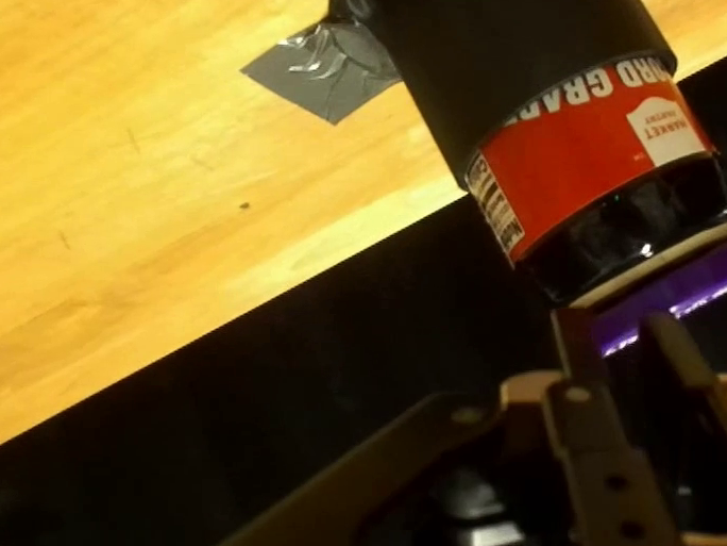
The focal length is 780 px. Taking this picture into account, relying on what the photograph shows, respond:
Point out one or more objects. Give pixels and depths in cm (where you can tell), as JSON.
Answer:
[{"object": "thin tan ring", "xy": [703, 241]}, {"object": "black holder", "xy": [500, 4], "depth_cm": 21.8}]

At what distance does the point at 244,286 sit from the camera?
1.592 feet

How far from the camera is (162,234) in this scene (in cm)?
36.7

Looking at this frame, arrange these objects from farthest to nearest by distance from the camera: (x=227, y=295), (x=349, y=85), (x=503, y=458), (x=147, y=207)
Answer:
(x=227, y=295) → (x=147, y=207) → (x=349, y=85) → (x=503, y=458)

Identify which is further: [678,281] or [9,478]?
[9,478]

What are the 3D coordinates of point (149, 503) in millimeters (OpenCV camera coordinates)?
(-232, 254, 912)

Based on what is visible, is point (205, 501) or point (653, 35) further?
point (205, 501)

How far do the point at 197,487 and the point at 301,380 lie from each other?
161mm

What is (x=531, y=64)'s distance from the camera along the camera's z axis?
214 millimetres

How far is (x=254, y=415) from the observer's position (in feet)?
2.982

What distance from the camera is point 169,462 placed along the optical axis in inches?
36.16

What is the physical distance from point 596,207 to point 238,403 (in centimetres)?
75.7

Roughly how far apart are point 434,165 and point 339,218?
0.062m

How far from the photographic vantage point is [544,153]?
8.33 inches

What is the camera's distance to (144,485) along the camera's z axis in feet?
3.013

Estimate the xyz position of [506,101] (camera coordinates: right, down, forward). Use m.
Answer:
(0.040, -0.049, 0.217)

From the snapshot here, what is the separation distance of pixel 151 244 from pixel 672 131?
0.243 meters

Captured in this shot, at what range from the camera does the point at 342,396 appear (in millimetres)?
888
